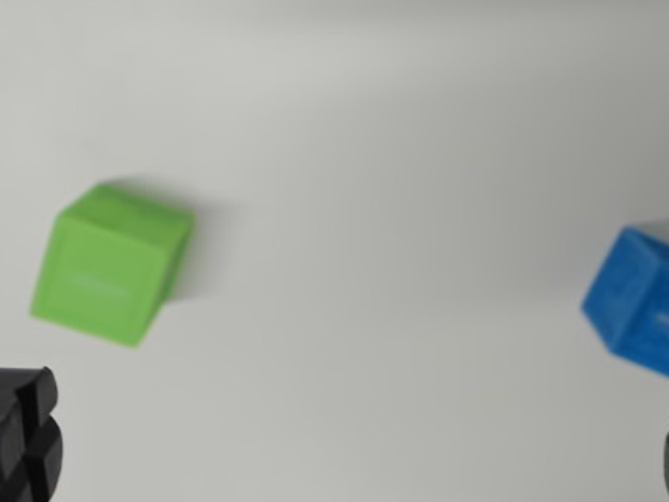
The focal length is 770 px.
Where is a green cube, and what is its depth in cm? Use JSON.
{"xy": [116, 248], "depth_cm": 35.9}
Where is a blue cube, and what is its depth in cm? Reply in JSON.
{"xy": [660, 305], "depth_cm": 37.4}
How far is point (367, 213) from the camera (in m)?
0.41
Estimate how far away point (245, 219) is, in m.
0.42
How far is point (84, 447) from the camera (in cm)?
45.1
